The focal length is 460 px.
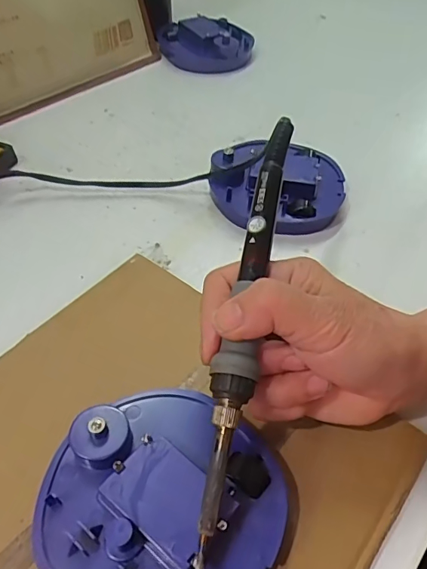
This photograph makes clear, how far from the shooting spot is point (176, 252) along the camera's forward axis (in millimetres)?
346

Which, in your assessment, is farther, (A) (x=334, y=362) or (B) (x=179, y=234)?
(B) (x=179, y=234)

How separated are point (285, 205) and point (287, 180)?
0.025 metres

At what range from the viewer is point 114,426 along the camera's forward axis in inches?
8.65

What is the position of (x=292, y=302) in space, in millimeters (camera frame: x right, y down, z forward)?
(33, 8, 193)

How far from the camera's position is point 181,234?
35.9cm

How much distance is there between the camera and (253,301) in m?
0.191

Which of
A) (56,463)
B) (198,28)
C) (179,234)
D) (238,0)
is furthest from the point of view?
(238,0)

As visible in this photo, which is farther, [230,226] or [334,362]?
[230,226]

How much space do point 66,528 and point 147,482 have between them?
0.129ft

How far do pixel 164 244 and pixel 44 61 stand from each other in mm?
249

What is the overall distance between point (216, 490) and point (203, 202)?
251mm

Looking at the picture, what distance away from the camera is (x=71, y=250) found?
0.348m

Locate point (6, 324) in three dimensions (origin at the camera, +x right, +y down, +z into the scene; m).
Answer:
(-0.138, 0.027, 0.315)

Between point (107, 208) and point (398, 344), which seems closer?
point (398, 344)

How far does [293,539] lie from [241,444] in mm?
50

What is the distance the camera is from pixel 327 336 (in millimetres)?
193

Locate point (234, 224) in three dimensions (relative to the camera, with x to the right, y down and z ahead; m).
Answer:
(0.017, -0.047, 0.367)

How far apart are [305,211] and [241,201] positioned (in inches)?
1.97

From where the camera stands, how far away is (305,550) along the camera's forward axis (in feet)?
0.675

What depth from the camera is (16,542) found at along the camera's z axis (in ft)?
0.687

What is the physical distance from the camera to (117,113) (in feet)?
1.570

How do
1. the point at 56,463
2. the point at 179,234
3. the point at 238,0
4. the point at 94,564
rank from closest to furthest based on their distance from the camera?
the point at 94,564, the point at 56,463, the point at 179,234, the point at 238,0
